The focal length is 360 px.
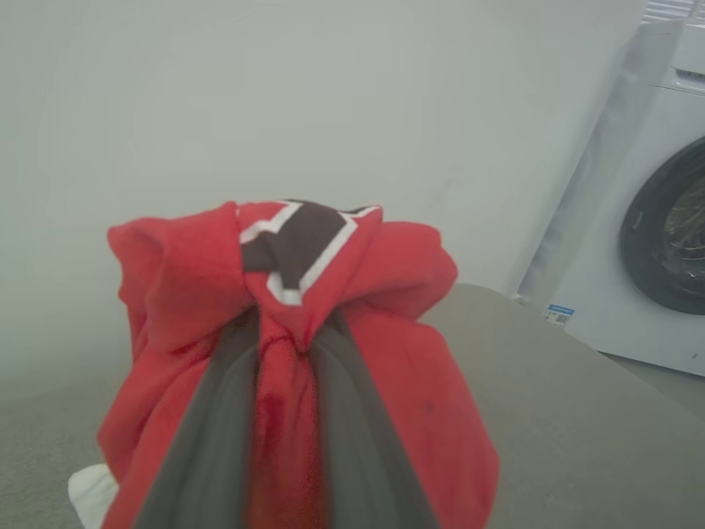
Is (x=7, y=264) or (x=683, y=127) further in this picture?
(x=683, y=127)

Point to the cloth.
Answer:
(291, 294)

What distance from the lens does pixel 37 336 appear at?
420 millimetres

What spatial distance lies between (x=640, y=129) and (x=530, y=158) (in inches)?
8.46

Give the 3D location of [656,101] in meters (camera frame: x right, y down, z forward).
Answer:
(0.613, -0.328, 0.761)

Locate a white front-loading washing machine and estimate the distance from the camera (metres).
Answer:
[680, 221], 0.876 metres

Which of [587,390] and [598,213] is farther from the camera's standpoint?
[598,213]

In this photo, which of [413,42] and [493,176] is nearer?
[413,42]

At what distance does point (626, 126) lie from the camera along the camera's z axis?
813 mm

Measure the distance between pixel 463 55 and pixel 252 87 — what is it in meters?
0.376

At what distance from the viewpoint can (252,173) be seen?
49.1 cm

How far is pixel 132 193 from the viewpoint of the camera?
412 millimetres

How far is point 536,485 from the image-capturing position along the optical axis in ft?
1.124

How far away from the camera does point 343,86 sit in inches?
20.24

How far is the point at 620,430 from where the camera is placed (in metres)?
0.433

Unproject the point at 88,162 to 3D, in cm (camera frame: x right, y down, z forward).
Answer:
(-30.5, -11.9, 37.1)

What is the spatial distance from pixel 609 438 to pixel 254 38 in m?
0.615

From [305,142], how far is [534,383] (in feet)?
1.445

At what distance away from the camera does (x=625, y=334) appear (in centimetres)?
101.3
